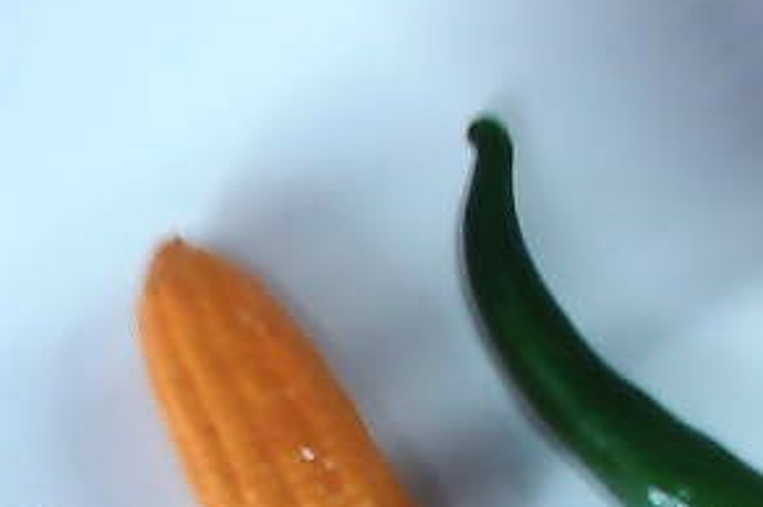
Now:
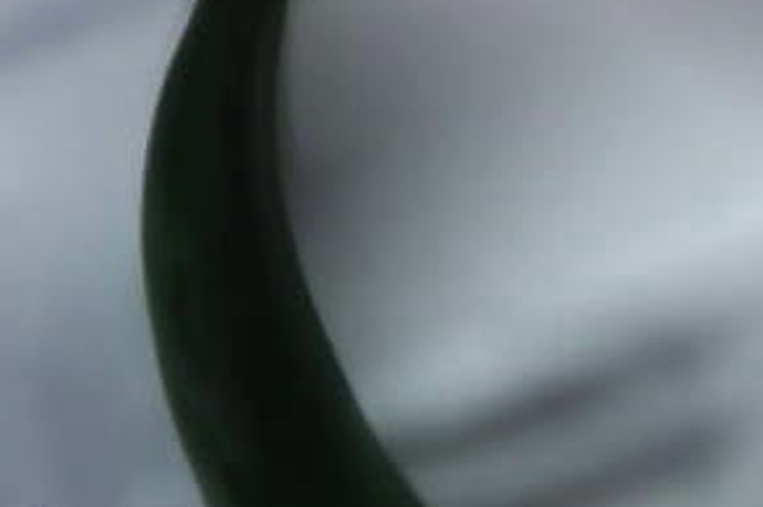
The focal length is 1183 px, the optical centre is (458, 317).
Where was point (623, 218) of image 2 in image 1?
[710, 244]
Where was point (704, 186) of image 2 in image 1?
[749, 222]
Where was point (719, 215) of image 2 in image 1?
[760, 234]
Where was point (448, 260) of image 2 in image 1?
[625, 279]
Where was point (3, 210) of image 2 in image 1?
[407, 293]
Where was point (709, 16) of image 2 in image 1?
[734, 140]
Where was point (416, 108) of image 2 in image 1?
[596, 209]
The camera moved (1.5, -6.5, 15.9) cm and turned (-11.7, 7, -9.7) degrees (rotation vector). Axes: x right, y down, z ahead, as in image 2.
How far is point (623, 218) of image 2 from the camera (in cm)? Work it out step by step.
Same point in image 1: (710, 244)
Lens distortion: small
Corrected for the turn = (710, 244) rotated by (11.7, -7, 9.7) degrees = (597, 32)
Shift in y = 32 - 218 = -186 px
Pixels from centre = 32 - 317 = -285 px
Depth = (focal length * move down - pixels from centre * move ahead) / shift = (1183 * (-6.5) - (-285) * 15.9) / (-186) = (-7689.5 - (-4531.5)) / (-186) = -3158 / (-186) = 17.0 cm
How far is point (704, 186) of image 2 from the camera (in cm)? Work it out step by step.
Same point in image 1: (749, 222)
Lens distortion: small
Corrected for the turn = (749, 222) rotated by (11.7, -7, 9.7) degrees = (639, 17)
Shift in y = 17 - 186 = -169 px
Pixels from centre = 17 - 317 = -300 px
Depth = (focal length * move down - pixels from centre * move ahead) / shift = (1183 * (-6.5) - (-300) * 15.9) / (-169) = (-7689.5 - (-4770)) / (-169) = -2919.5 / (-169) = 17.3 cm
